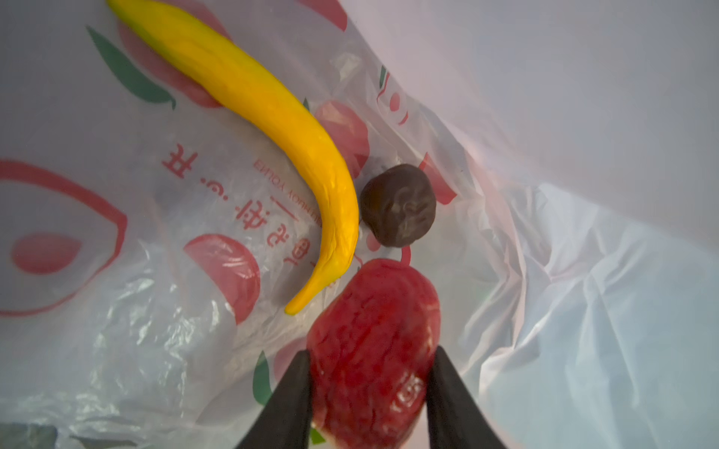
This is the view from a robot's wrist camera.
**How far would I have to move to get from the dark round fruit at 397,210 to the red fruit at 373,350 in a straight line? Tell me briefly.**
approx 13.0cm

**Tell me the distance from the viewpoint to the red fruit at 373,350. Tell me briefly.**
7.5cm from the camera.

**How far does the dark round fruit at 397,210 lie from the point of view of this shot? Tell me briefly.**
Roughly 19.4cm from the viewpoint.

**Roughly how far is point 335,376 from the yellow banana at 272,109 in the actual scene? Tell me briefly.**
approx 13.4cm

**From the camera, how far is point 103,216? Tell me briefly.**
12.8cm, roughly.

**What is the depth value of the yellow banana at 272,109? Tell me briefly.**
14.6cm.

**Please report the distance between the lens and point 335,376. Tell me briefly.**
Somewhere near 7.5cm.

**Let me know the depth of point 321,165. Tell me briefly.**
Around 16.4cm.

